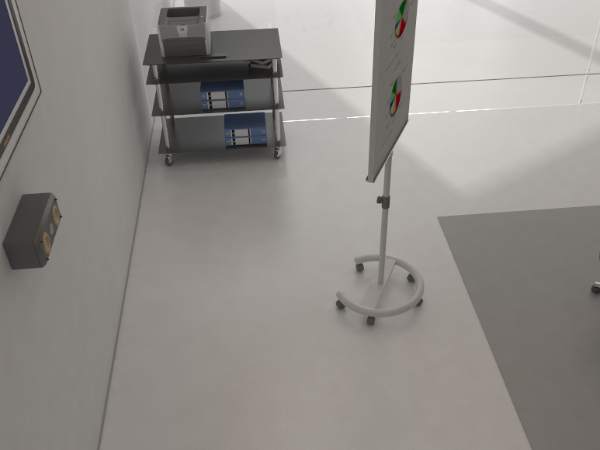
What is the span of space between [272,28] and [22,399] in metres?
3.73

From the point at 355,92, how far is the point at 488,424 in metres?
3.28

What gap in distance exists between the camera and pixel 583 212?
15.7 feet

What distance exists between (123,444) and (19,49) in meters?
1.92

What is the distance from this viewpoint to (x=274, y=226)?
188 inches

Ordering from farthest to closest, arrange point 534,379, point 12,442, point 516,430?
point 534,379 → point 516,430 → point 12,442

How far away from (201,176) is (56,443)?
2.85 m

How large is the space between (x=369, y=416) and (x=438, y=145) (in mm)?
2776

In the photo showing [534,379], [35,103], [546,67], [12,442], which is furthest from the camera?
[546,67]

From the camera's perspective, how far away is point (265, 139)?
5.37 m

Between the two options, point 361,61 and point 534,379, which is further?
point 361,61

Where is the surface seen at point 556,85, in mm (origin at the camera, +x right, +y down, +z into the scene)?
(2224, -1209, 5969)

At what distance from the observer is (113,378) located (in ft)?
12.2

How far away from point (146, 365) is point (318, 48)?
9.90 ft

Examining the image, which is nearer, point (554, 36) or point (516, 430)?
point (516, 430)

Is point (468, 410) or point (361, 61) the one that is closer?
point (468, 410)

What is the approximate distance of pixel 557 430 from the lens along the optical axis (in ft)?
11.0

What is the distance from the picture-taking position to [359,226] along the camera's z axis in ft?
15.6

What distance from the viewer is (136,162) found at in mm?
5030

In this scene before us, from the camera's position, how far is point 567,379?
3616 millimetres

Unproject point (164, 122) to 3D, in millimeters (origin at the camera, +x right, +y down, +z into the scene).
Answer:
(-1012, -770, 5210)

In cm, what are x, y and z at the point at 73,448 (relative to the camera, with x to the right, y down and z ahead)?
(-98, 97, 297)

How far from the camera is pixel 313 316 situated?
405 cm
